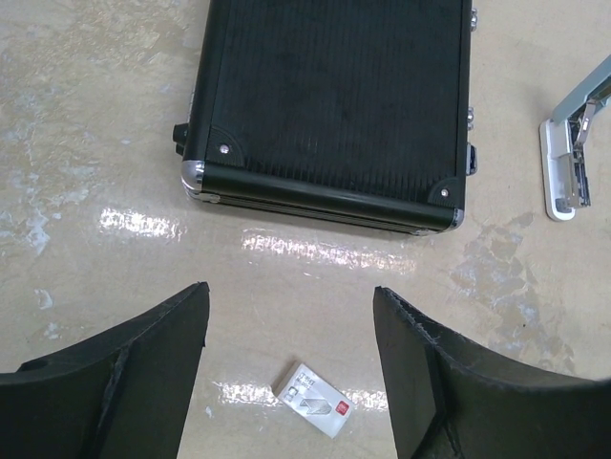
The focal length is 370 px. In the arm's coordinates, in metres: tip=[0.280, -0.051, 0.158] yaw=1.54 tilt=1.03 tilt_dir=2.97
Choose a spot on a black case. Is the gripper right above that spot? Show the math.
Black case: pixel (329, 109)
Where the gripper would land: (253, 295)
Error right in the image ≈ 0.042 m
Error up in the image ≈ 0.125 m
Image right, in the arm's axes = (cos(yaw), sin(yaw)) = (cos(1.54), sin(1.54)) = (0.031, 1.000)
Image up, in the arm's axes = (-sin(yaw), cos(yaw)) = (-1.000, 0.031)
Move = error right · image right + error up · image up = 0.042 · (0.031, 1.000) + 0.125 · (-1.000, 0.031) = (-0.124, 0.046) m
New position = tip + move = (0.280, -0.051) + (-0.124, 0.046) = (0.156, -0.005) m
Distance to move = √((-0.124)² + 0.046²) = 0.132 m
Lined up (within 0.02 m)? 0.132 ≥ 0.02, so no
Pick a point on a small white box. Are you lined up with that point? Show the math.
Small white box: pixel (304, 391)
Where the gripper would land: (253, 295)
Error right in the image ≈ 0.037 m
Error up in the image ≈ -0.070 m
Image right, in the arm's axes = (cos(yaw), sin(yaw)) = (cos(1.54), sin(1.54)) = (0.031, 1.000)
Image up, in the arm's axes = (-sin(yaw), cos(yaw)) = (-1.000, 0.031)
Move = error right · image right + error up · image up = 0.037 · (0.031, 1.000) + (-0.070) · (-1.000, 0.031) = (0.071, 0.035) m
New position = tip + move = (0.280, -0.051) + (0.071, 0.035) = (0.351, -0.016) m
Distance to move = √(0.071² + 0.035²) = 0.079 m
Lined up (within 0.02 m)? 0.079 ≥ 0.02, so no
